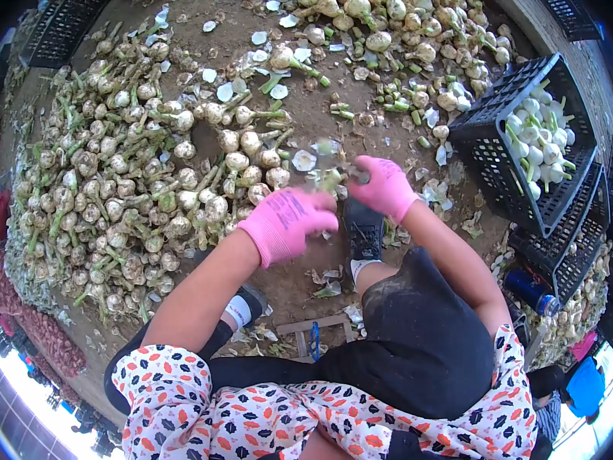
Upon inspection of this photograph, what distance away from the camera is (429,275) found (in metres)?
0.246

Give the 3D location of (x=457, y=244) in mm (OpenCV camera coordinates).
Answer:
(226, 19, 300)

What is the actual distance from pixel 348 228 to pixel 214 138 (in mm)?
381

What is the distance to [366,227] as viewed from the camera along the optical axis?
516 mm

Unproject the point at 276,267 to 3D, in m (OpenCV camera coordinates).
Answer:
(-0.081, 0.102, 0.629)

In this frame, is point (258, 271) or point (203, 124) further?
point (258, 271)

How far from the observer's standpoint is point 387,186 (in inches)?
13.24

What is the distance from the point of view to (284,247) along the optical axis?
0.936ft

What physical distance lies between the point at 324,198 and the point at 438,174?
1.327ft

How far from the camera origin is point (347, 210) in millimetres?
539

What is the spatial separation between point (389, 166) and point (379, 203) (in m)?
0.061

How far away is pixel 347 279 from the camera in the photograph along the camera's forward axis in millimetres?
617

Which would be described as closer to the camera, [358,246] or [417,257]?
[417,257]

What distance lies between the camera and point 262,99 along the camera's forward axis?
0.475 m

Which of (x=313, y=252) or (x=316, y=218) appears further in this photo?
(x=313, y=252)

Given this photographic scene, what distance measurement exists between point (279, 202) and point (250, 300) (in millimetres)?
389

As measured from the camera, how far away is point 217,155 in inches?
20.61

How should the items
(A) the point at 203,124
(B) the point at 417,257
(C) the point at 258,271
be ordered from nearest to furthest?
(B) the point at 417,257, (A) the point at 203,124, (C) the point at 258,271

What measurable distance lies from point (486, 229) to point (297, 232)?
1.958ft

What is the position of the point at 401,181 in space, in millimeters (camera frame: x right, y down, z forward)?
(150, -78, 346)

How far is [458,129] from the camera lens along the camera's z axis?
0.417 m

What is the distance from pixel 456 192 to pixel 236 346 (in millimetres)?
859

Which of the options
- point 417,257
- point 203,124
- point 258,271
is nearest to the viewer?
point 417,257
